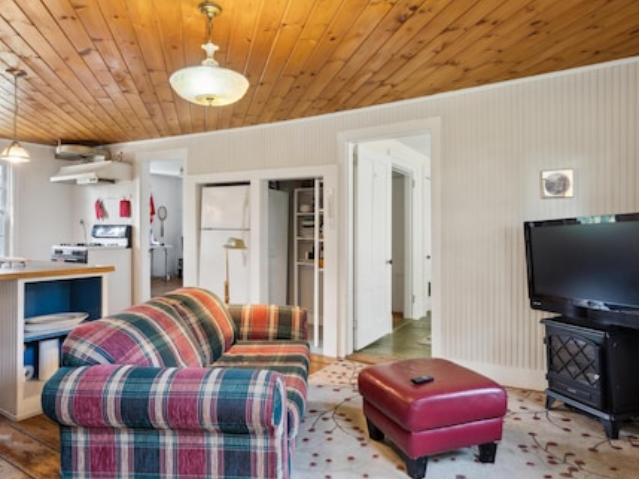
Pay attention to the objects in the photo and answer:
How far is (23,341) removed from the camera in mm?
2922

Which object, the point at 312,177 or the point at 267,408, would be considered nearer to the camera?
the point at 267,408

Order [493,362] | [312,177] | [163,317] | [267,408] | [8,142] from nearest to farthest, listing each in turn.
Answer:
[267,408] < [163,317] < [493,362] < [312,177] < [8,142]

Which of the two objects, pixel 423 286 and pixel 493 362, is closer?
pixel 493 362

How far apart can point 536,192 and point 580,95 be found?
76 cm

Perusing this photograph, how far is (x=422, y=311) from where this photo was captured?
690 cm

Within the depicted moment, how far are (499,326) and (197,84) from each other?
2.98m

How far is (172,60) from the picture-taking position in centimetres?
309

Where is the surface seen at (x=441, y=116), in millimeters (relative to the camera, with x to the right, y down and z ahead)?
(1072, -1084, 3972)

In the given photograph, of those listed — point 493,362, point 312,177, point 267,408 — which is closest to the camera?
point 267,408

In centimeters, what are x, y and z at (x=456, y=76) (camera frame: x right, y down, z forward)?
(107, -127, 352)

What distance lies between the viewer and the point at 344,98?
4.07 meters

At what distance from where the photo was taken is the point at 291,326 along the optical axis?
3243 millimetres

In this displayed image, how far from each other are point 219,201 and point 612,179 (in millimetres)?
3891

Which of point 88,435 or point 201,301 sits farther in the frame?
point 201,301

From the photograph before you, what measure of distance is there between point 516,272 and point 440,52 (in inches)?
71.9

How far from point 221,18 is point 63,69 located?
1.58m

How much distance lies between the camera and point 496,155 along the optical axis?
3.73m

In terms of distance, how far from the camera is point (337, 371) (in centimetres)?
416

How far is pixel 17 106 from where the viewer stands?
4.28m

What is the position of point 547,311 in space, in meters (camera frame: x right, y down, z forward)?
(1.66, 0.52, 3.33)

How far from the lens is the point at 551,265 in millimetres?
3186

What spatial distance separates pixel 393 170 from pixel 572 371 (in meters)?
3.69
